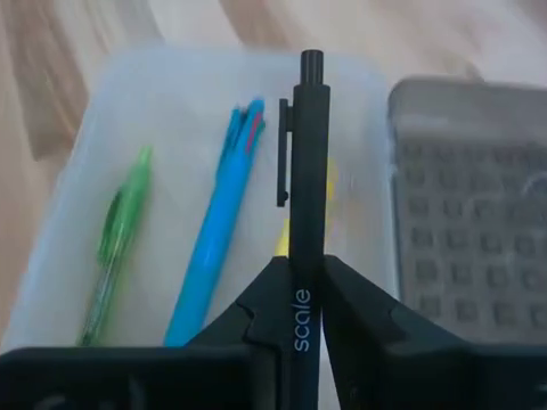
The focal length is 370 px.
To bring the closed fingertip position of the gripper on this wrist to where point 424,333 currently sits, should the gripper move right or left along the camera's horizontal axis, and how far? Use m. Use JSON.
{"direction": "right", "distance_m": 0.017}

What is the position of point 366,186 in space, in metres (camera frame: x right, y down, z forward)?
(0.042, -0.009, 0.170)

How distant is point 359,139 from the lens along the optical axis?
0.186 m

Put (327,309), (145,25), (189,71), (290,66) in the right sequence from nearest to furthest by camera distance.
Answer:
1. (327,309)
2. (290,66)
3. (189,71)
4. (145,25)

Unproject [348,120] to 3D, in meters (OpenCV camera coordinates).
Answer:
(0.039, -0.044, 0.193)

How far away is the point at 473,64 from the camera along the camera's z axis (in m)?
0.241

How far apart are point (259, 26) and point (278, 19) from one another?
15 mm

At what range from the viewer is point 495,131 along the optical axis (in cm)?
20.5

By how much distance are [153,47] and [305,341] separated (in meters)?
0.205

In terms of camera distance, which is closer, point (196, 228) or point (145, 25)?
point (196, 228)

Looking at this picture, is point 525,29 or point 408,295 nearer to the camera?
point 408,295

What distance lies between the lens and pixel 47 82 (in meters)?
0.211

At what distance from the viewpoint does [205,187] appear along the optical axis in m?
0.185

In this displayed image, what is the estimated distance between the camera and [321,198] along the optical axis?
0.101 meters

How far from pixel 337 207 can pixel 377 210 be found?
2.5cm

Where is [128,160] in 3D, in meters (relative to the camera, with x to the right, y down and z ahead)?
(-0.076, -0.023, 0.192)

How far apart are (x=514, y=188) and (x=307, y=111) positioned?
0.154 metres

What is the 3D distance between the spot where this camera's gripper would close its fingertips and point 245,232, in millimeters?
70

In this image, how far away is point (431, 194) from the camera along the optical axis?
0.625 ft

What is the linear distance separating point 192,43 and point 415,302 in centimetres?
19.6

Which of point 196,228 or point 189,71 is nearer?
point 196,228

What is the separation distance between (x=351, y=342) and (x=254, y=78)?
151mm

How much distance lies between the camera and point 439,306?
16.7 centimetres

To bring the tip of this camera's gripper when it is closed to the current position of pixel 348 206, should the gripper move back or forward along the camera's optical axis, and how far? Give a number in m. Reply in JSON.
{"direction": "forward", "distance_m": 0.066}

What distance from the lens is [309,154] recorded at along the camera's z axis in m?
0.099

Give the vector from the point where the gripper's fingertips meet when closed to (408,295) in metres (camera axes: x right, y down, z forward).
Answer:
(0.053, 0.022, 0.059)

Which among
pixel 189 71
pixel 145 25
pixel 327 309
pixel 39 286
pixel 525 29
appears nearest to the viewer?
pixel 327 309
